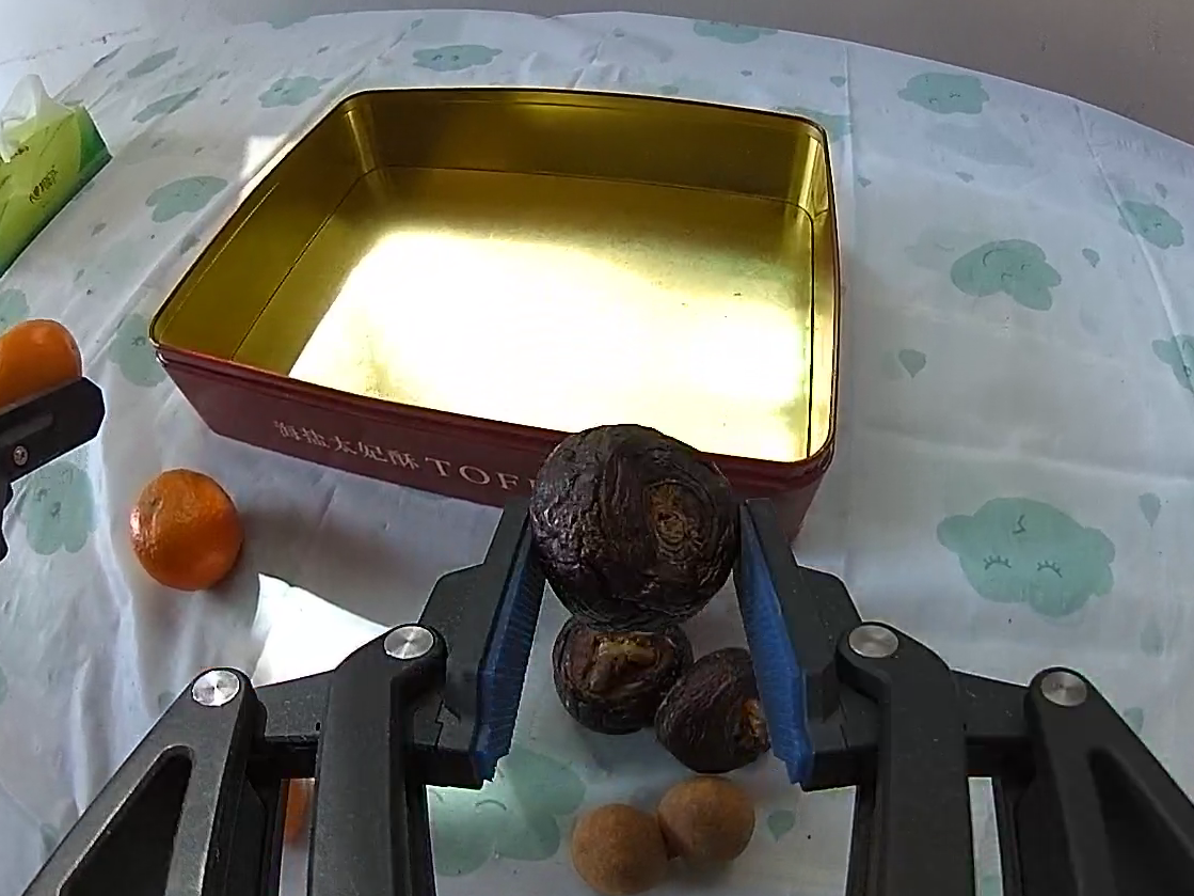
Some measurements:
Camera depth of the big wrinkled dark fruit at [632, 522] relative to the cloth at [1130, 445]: closer.
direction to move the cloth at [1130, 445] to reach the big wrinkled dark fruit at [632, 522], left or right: left
